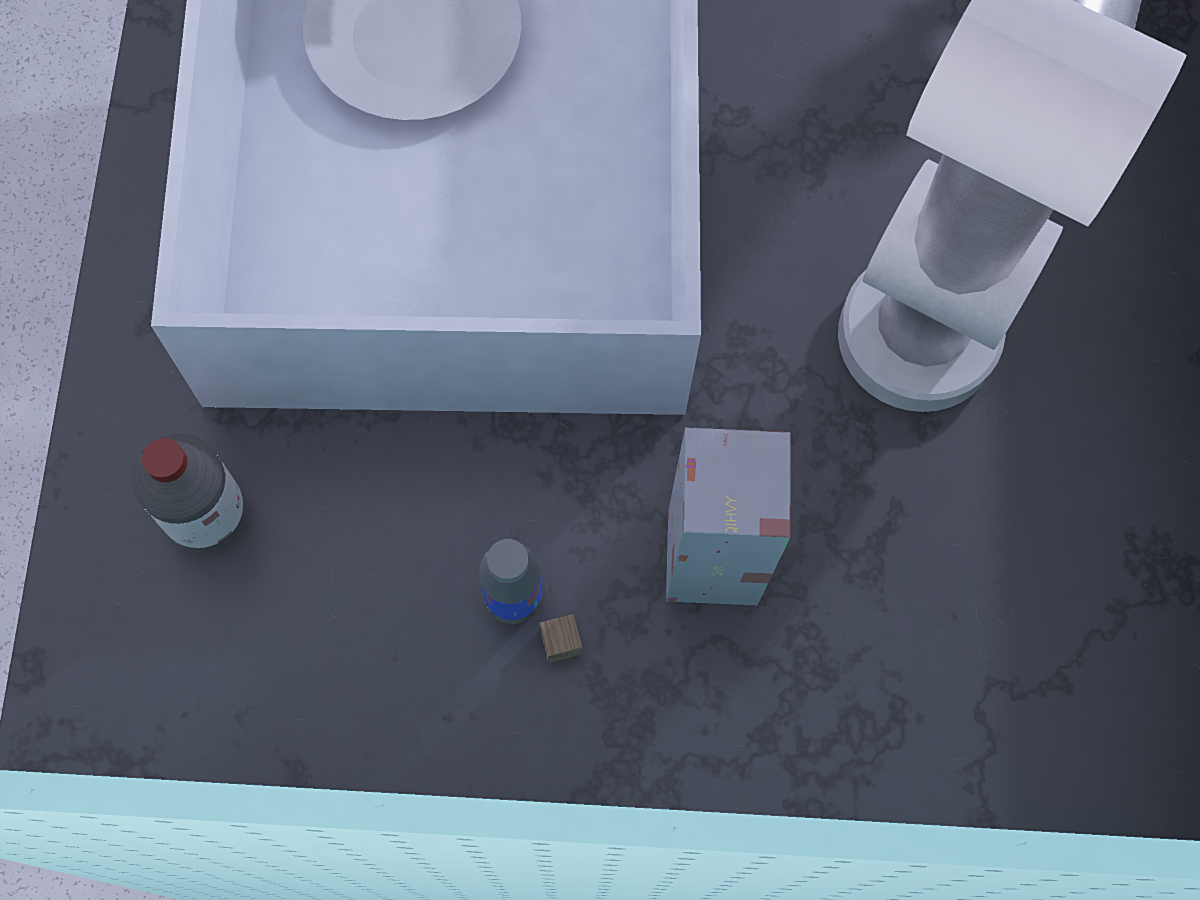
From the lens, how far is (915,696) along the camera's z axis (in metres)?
1.252

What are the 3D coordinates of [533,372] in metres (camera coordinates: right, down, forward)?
(-0.052, -0.060, 1.237)

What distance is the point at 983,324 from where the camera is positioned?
1165 mm

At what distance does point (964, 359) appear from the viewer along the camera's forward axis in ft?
4.287

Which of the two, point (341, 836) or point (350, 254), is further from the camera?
point (350, 254)

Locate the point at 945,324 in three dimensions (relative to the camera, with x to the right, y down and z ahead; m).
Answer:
(0.260, -0.094, 1.200)

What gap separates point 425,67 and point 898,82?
0.423 metres

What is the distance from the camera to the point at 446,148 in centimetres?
139.7

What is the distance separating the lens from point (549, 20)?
1441mm

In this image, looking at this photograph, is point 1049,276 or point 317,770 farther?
point 1049,276

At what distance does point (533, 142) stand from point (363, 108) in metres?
0.150

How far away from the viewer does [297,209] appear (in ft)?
4.513

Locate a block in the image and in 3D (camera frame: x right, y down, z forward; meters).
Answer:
(560, 638), at (-0.031, 0.146, 1.234)

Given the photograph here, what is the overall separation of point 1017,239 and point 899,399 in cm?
30.7

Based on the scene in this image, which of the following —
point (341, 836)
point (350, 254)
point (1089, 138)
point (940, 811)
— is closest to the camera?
point (1089, 138)

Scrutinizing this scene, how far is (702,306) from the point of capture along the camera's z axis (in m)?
1.356

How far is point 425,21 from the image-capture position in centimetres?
143.4

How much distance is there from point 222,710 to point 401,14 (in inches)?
25.07

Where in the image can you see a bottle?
[510,581]
